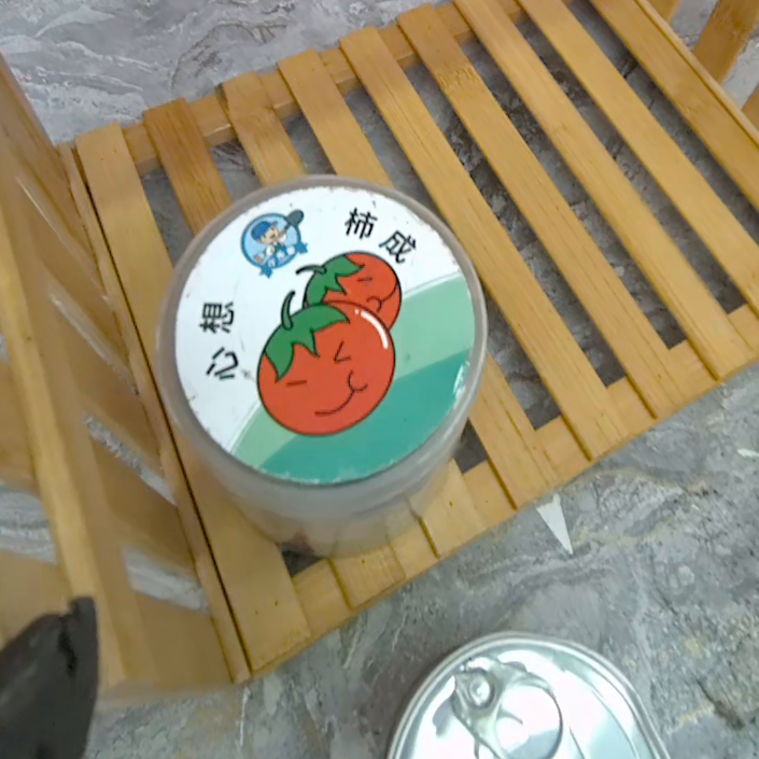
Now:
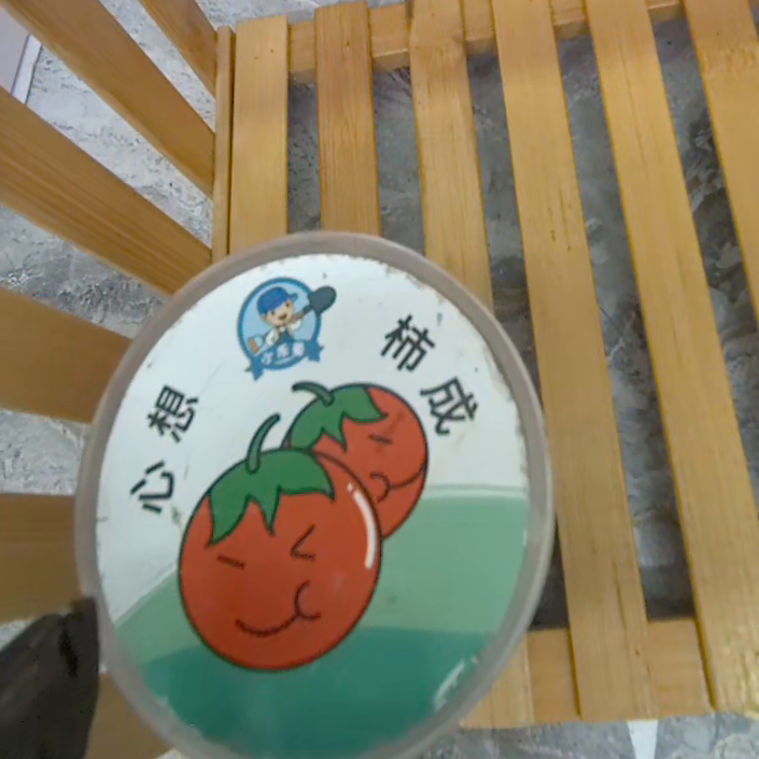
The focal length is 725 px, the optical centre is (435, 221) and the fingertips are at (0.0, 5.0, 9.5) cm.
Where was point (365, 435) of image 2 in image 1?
[354, 281]
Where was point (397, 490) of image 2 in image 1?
[386, 301]
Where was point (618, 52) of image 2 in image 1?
[386, 91]
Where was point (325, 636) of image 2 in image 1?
[375, 395]
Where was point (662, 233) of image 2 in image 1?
[458, 194]
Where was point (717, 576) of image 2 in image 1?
[566, 386]
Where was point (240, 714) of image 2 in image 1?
[338, 460]
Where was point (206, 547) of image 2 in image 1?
[276, 382]
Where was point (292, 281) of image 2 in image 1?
[270, 215]
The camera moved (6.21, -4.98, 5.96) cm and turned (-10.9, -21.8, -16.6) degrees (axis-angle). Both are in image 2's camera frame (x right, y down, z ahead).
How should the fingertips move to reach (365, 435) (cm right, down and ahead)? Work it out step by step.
Match in image 1: (354, 281)
Lens distortion: small
With the camera's turn undone = (354, 281) rotated by (10.9, 21.8, 16.6) degrees = (638, 157)
Disparity in y = 157 − 435 = -278 px
Pixels from centre = 157 − 221 = -64 px
Depth = (focal length × move down − pixels from centre × move ahead) ÷ disparity = (725 × (-4.98) − (-64) × 5.96) ÷ (-278) = (-3610.5 − (-381.44)) ÷ (-278) = -3229.06 ÷ (-278) = 11.6 cm
Right of the camera ≈ -1.1 cm
Down from the camera ≈ 3.2 cm
From the fingertips = (right, down, depth) − fingertips = (-1.1, 3.2, 11.6) − (0.0, 5.0, 9.5) = (-1.1, -1.8, 2.1) cm
Between the fingers? no
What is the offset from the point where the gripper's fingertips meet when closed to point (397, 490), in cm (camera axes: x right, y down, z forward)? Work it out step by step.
Match in image 1: (386, 301)
Lens distortion: small
With the camera's turn undone = (386, 301) rotated by (10.9, 21.8, 16.6) degrees = (665, 187)
Disparity in y = 187 − 490 = -303 px
Pixels from centre = 187 − 221 = -34 px
Depth = (focal length × move down − pixels from centre × move ahead) ÷ disparity = (725 × (-4.98) − (-34) × 5.96) ÷ (-303) = (-3610.5 − (-202.64)) ÷ (-303) = -3407.86 ÷ (-303) = 11.2 cm
Right of the camera ≈ -0.6 cm
Down from the camera ≈ 3.9 cm
From the fingertips = (right, down, depth) − fingertips = (-0.6, 3.9, 11.2) − (0.0, 5.0, 9.5) = (-0.6, -1.1, 1.7) cm
Between the fingers? no
